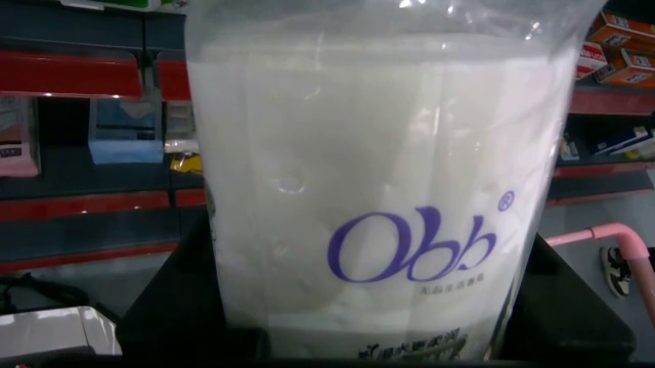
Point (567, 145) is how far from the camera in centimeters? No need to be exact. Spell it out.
One hundred nine centimetres

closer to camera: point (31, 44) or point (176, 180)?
Point (31, 44)

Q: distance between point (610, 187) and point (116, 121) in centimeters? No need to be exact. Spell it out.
Two hundred nine centimetres

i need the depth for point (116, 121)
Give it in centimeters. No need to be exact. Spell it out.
Sixty-two centimetres

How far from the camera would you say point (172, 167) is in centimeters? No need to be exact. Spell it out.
Sixty-seven centimetres

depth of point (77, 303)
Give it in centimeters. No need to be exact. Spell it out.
Ninety-one centimetres

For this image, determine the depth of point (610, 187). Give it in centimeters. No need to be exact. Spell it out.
One hundred sixty-five centimetres

